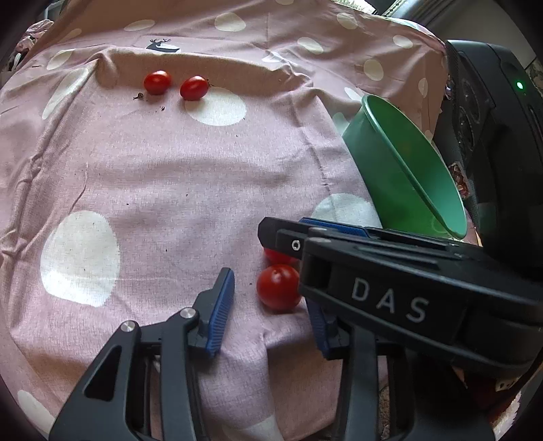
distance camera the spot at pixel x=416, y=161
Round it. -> About 10 in
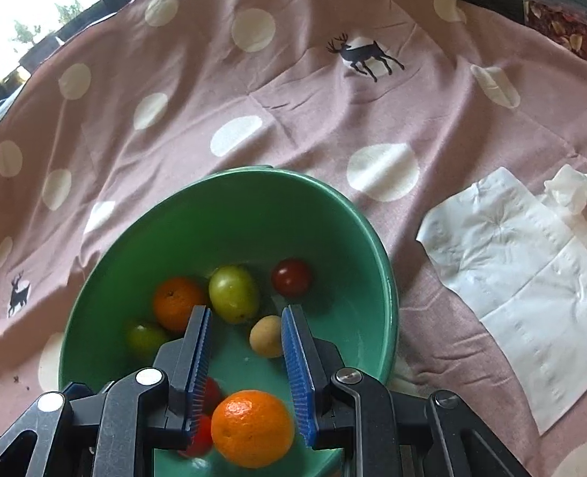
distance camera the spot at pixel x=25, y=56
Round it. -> About 31 in
